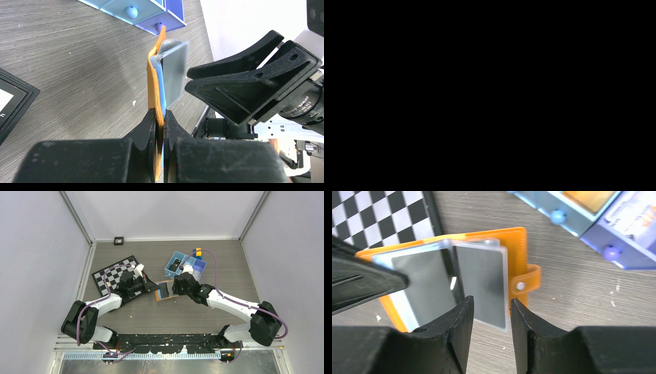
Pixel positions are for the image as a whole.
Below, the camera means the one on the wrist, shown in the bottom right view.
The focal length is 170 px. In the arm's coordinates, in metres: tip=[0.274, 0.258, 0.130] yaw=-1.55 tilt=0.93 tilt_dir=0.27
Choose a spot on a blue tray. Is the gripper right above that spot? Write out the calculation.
Blue tray: pixel (576, 213)
Spot straight below the gripper: (494, 300)
Gap right in the picture ≈ 0.078 m
Gap up in the picture ≈ 0.091 m
Picture right, in the arm's axes = (cos(yaw), sin(yaw)) = (cos(-1.55), sin(-1.55)) = (0.021, -1.000)
Picture up, in the arm's axes = (-sin(yaw), cos(yaw)) = (1.000, 0.021)
Move = gap right × picture right + gap up × picture up = 0.078 × (0.021, -1.000) + 0.091 × (1.000, 0.021) = (0.093, -0.076) m
Target = tip + move = (0.274, 0.258) + (0.093, -0.076) = (0.367, 0.182) m
Distance to move = √(0.093² + (-0.076)²) = 0.120 m
Lined up (within 0.02 m)? 0.120 ≥ 0.02, so no
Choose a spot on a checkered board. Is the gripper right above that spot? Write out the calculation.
Checkered board: pixel (381, 217)
Spot straight below the gripper: (494, 300)
Gap right in the picture ≈ -0.244 m
Gap up in the picture ≈ 0.139 m
Picture right, in the arm's axes = (cos(yaw), sin(yaw)) = (cos(-1.55), sin(-1.55)) = (0.021, -1.000)
Picture up, in the arm's axes = (-sin(yaw), cos(yaw)) = (1.000, 0.021)
Move = gap right × picture right + gap up × picture up = -0.244 × (0.021, -1.000) + 0.139 × (1.000, 0.021) = (0.134, 0.247) m
Target = tip + move = (0.274, 0.258) + (0.134, 0.247) = (0.408, 0.505) m
Distance to move = √(0.134² + 0.247²) = 0.281 m
Lined up (within 0.02 m)? 0.281 ≥ 0.02, so no
